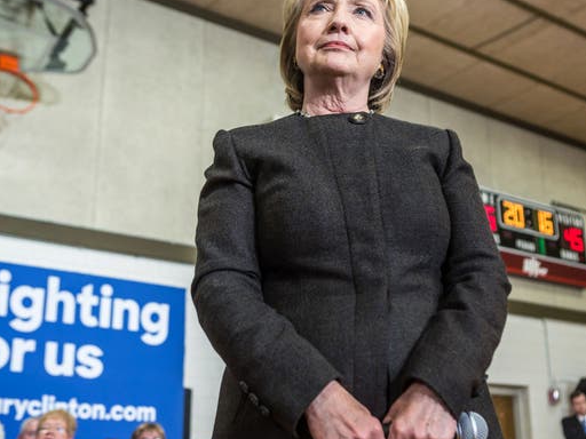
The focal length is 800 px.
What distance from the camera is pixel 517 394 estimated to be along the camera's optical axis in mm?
8984

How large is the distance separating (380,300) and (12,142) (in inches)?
225

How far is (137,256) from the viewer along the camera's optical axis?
657 centimetres

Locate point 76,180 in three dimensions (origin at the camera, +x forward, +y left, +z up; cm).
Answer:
(645, 173, 32)

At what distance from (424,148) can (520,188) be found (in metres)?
8.96

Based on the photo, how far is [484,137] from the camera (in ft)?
31.7

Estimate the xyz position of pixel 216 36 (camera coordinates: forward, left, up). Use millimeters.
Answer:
(7660, 726, 1753)

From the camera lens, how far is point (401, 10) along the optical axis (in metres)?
1.32

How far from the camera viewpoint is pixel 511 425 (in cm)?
895

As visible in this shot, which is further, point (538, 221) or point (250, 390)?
point (538, 221)

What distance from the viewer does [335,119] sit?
118cm

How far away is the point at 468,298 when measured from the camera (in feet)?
3.31

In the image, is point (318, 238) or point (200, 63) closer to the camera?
point (318, 238)

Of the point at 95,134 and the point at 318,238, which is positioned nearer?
the point at 318,238

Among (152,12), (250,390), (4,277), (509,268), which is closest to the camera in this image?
(250,390)

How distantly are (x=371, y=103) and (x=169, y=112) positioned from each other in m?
5.94

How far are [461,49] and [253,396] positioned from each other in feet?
26.0

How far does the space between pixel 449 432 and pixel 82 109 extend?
20.0 ft

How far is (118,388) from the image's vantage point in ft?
20.2

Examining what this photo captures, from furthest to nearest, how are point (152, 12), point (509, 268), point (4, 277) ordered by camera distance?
point (509, 268) > point (152, 12) > point (4, 277)

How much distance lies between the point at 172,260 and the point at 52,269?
40.7 inches

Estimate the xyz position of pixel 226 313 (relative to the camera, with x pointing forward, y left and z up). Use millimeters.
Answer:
(973, 81, -114)

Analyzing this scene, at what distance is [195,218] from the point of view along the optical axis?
23.3 feet
